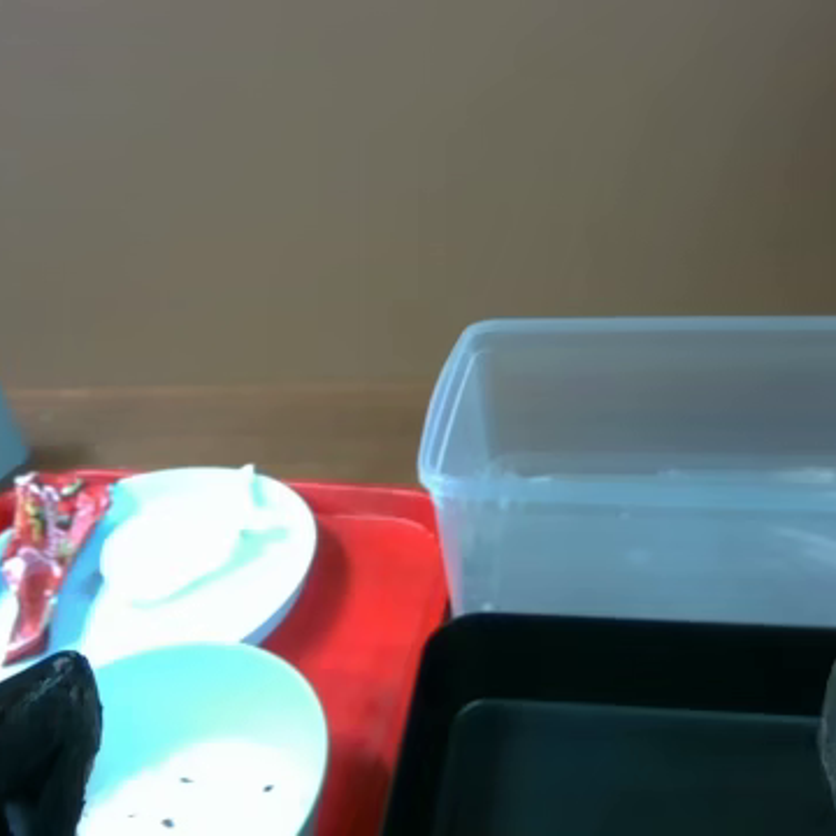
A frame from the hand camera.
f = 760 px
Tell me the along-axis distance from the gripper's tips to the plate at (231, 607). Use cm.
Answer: To be level with the plate at (231, 607), the gripper must still advance 22.5 centimetres.
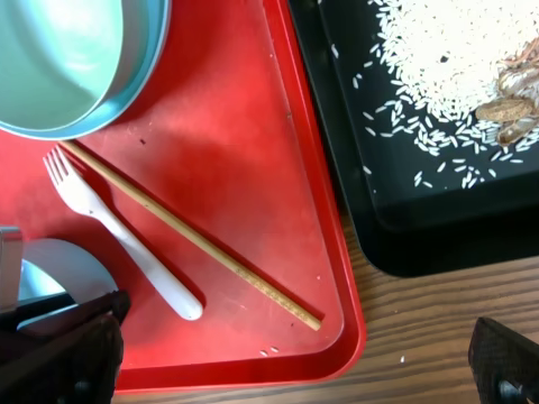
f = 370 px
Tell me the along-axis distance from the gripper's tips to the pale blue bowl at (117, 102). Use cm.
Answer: To be level with the pale blue bowl at (117, 102), the gripper must still advance 13.7 centimetres.
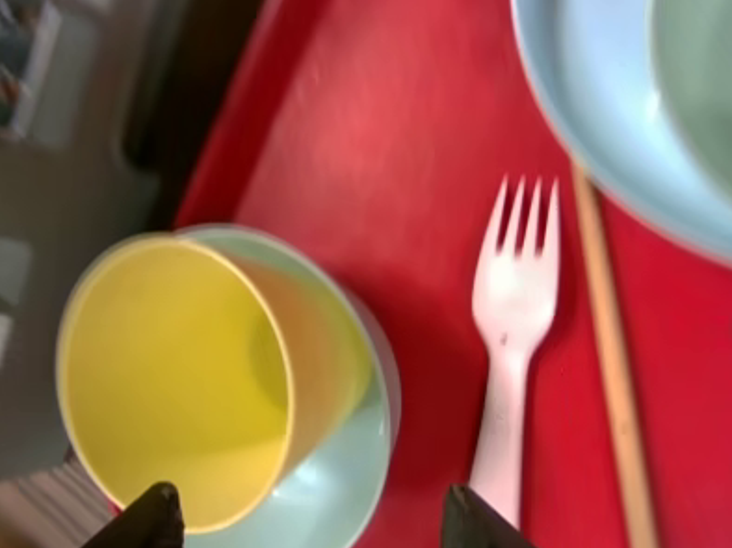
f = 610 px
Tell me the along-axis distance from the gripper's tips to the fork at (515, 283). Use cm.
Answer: To be level with the fork at (515, 283), the gripper must still advance 10.2 centimetres.
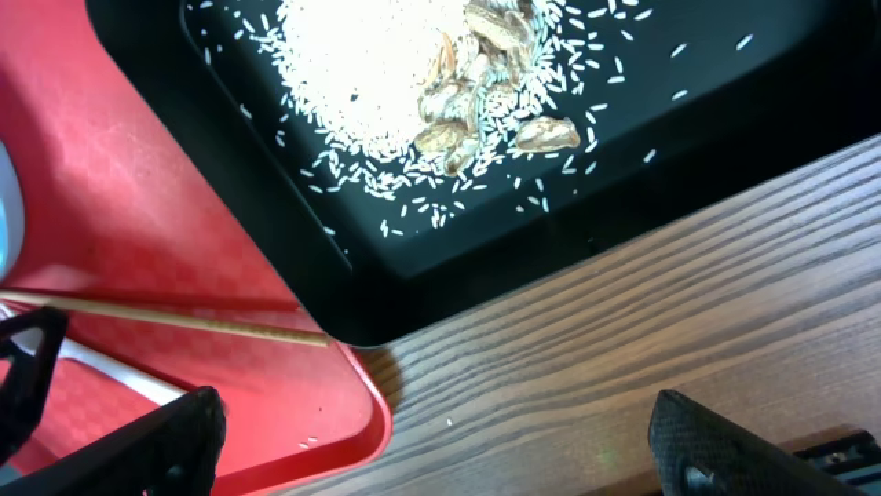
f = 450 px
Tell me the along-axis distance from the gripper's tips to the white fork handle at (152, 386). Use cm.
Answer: To be level with the white fork handle at (152, 386), the gripper must still advance 15.4 centimetres.
